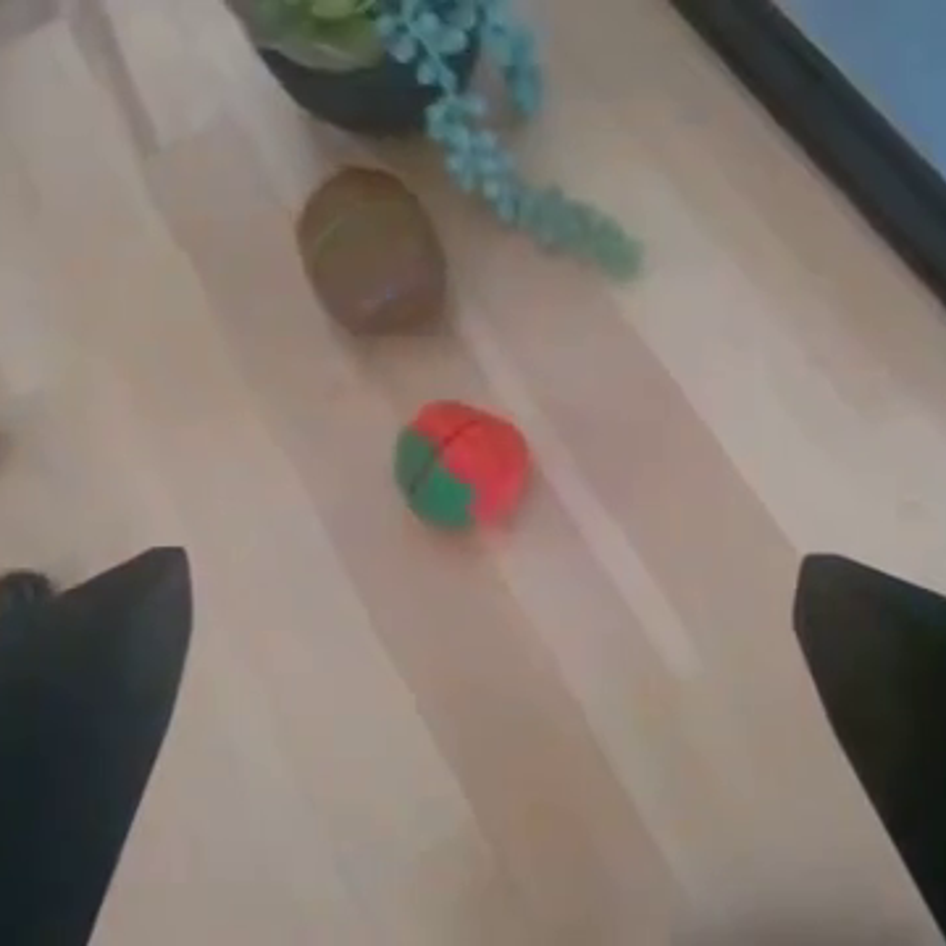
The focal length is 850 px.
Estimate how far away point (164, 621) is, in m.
0.099
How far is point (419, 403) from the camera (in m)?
0.334
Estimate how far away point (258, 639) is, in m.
0.313
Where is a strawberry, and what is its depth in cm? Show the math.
Position in the image: (461, 466)
Endpoints: (395, 465), (532, 465)
Size in pixels = 532 - 395 = 137 px
True size ≈ 4.7 cm
Depth = focal length * true size / size in pixels = 850 * 4.7 / 137 = 29.2 cm
